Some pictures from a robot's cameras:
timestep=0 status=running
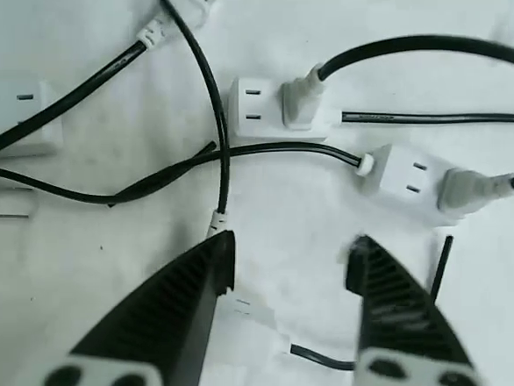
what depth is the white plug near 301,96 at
0.163 m
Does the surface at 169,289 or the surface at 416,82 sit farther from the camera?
the surface at 416,82
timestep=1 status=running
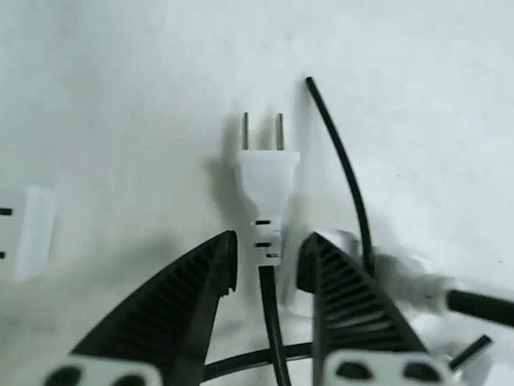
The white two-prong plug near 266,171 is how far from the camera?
0.137 m
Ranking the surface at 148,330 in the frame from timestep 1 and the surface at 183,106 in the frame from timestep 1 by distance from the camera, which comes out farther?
the surface at 183,106 in the frame from timestep 1
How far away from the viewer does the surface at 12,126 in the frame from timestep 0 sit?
0.166 m
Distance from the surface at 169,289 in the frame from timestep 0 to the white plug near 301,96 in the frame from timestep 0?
0.096 m
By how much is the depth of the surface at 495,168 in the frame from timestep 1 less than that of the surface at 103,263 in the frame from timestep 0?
0.026 m
